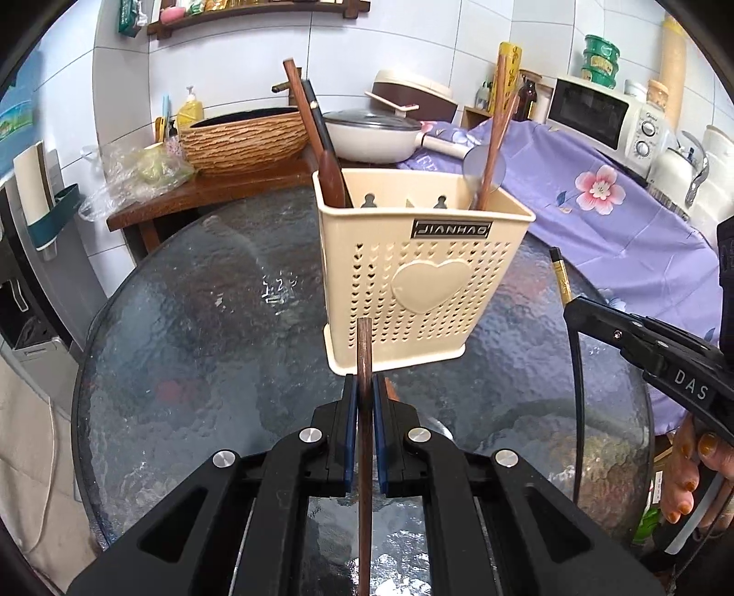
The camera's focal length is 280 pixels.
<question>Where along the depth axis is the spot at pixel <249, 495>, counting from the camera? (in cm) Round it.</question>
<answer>approx. 6 cm</answer>
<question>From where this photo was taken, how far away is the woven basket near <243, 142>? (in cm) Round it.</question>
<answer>approx. 52 cm</answer>
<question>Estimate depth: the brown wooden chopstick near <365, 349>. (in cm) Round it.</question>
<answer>approx. 12 cm</answer>
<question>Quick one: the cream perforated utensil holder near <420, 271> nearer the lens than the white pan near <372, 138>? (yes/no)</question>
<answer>yes</answer>
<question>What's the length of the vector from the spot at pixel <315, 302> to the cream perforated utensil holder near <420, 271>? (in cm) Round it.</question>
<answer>approx. 17 cm</answer>
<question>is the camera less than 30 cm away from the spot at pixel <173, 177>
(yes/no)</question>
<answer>no</answer>
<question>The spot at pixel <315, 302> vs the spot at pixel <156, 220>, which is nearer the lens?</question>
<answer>the spot at pixel <315, 302></answer>
